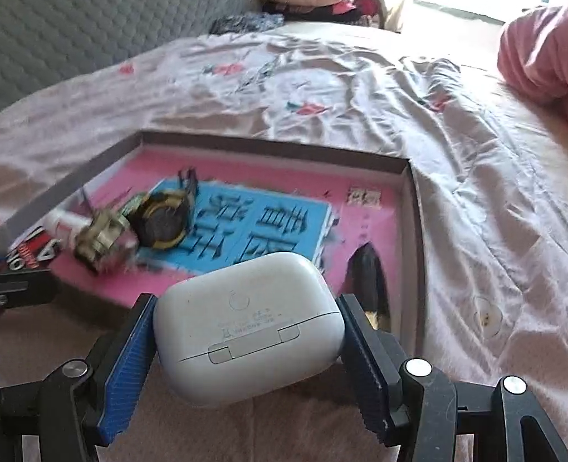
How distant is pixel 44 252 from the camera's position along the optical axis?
147 mm

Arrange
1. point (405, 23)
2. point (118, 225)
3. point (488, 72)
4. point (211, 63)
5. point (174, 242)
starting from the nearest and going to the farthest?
point (118, 225)
point (174, 242)
point (211, 63)
point (488, 72)
point (405, 23)

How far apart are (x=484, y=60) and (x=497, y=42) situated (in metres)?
1.650

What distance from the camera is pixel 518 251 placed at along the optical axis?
251 millimetres

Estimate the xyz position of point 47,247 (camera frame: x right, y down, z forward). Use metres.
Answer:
(-0.122, 0.010, 0.148)

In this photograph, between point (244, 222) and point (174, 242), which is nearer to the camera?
point (174, 242)

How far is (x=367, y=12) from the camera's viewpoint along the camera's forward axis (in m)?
1.808

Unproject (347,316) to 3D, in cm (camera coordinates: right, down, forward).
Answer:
(2.0, 2.7, 10.5)

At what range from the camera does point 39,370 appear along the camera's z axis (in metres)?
0.159

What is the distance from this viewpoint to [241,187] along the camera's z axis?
1.036 feet

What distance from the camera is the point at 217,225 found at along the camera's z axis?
0.878 feet

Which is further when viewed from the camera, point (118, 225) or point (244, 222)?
point (244, 222)

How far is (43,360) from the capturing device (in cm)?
16.5

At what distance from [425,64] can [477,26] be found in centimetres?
223.3

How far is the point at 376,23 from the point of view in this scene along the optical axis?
2056 mm

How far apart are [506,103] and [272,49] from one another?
1.940ft

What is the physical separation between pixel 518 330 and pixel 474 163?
9.90 inches

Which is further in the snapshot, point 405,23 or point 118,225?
point 405,23

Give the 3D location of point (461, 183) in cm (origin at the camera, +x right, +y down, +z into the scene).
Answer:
(20.3, -5.1, 35.2)

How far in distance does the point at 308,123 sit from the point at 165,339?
39.8 centimetres

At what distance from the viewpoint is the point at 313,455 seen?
0.467 feet

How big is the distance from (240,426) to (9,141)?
20.76 inches

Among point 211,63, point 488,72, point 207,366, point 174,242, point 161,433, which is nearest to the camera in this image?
point 207,366
